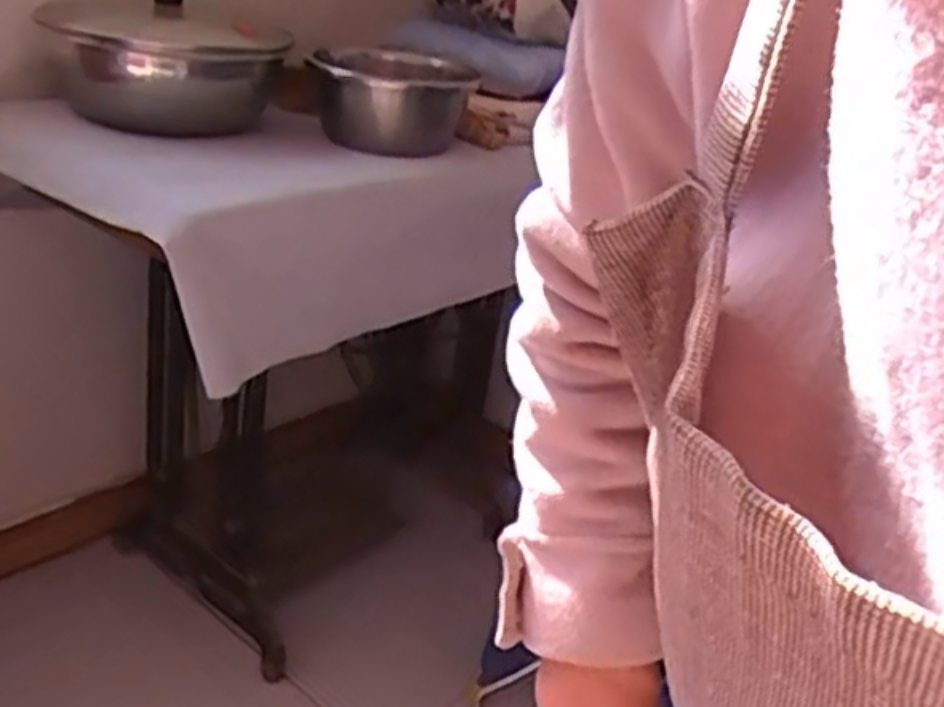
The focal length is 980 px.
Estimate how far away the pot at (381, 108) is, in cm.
133.5
